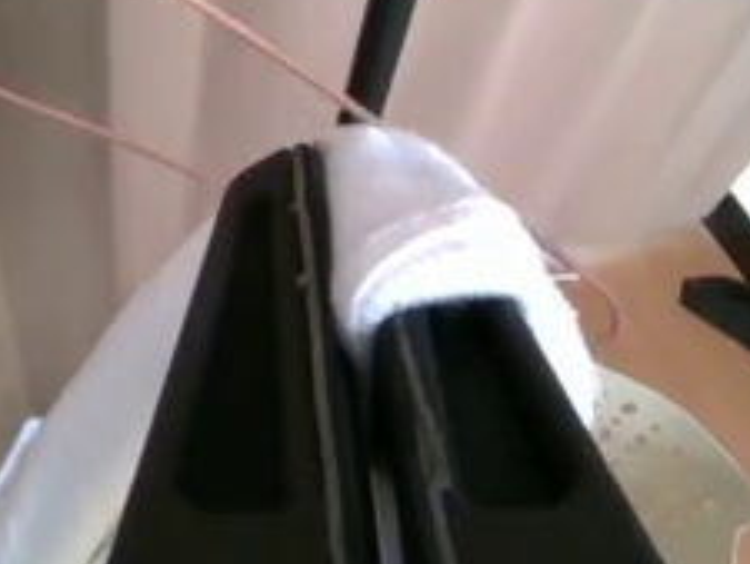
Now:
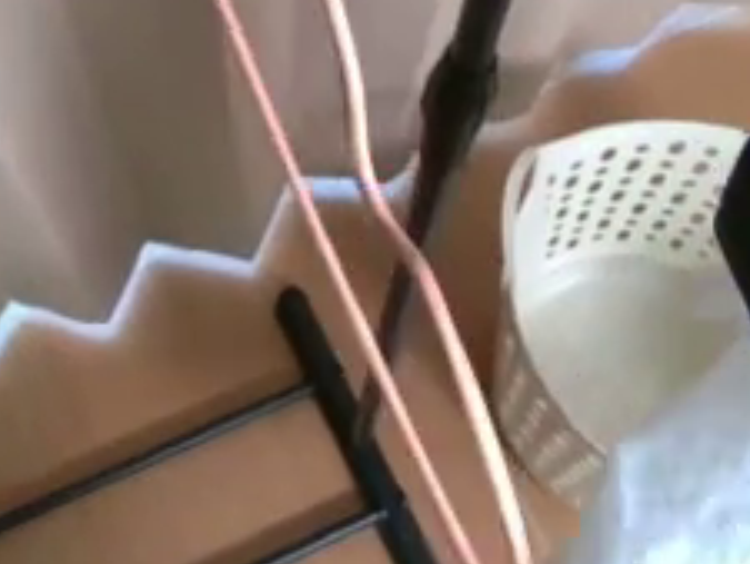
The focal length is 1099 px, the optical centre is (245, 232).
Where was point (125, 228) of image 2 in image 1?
[11, 403]
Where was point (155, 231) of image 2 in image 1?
[37, 407]
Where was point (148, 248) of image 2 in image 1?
[30, 423]
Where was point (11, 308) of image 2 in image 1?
out of view
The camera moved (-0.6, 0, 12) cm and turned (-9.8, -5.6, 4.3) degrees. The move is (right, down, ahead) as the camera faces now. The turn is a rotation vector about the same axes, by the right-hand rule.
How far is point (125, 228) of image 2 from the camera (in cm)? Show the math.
Same point in image 1: (11, 403)
Lens distortion: small
Without the rotation = (11, 403) rotated by (9.8, 5.6, -4.3) degrees = (130, 225)
Shift in x = 130 - 125 = 5 px, too small to triangulate
Depth ≈ 130.7 cm
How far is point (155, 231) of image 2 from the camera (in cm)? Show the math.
Same point in image 1: (37, 407)
Lens distortion: small
Without the rotation = (37, 407) rotated by (9.8, 5.6, -4.3) degrees = (155, 227)
Shift in y = 227 - 231 = -4 px, too small to triangulate
Depth ≈ 136.0 cm
